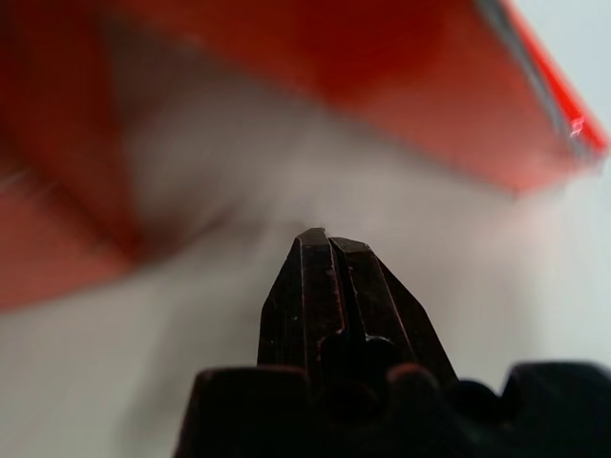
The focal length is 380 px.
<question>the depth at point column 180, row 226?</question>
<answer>103 millimeters</answer>
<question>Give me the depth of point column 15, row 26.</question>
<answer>112 millimeters</answer>
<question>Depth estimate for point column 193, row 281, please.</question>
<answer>100 millimeters</answer>
